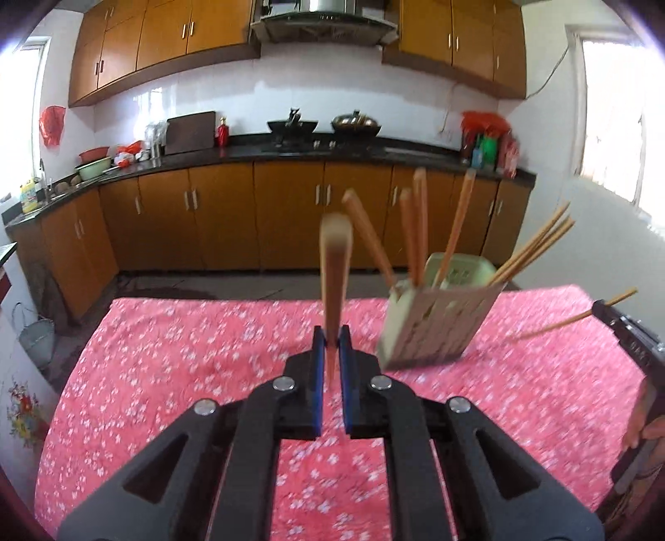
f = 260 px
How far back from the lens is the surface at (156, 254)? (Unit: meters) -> 1.42
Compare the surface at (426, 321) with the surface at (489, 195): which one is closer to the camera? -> surface at (426, 321)
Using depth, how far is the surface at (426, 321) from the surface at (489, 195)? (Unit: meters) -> 1.60
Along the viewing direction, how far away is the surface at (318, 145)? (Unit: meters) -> 1.40
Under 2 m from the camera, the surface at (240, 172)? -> Yep.
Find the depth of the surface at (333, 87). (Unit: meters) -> 1.48
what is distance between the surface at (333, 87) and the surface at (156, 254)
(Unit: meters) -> 1.70
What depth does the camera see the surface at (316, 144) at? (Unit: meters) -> 1.42
